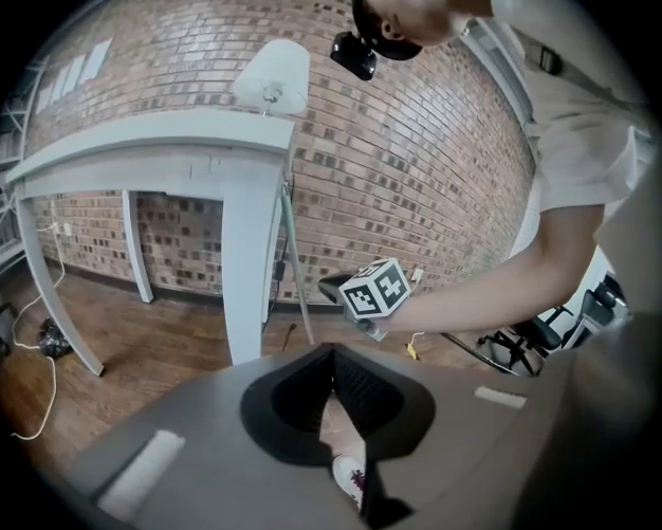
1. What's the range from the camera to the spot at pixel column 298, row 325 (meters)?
0.87 meters
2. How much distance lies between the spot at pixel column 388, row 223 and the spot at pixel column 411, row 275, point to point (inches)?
19 inches
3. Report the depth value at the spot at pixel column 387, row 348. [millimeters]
895 millimeters
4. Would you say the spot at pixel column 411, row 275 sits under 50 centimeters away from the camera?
no
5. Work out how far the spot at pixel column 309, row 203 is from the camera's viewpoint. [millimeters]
703 millimeters
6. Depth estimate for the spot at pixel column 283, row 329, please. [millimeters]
816 millimeters
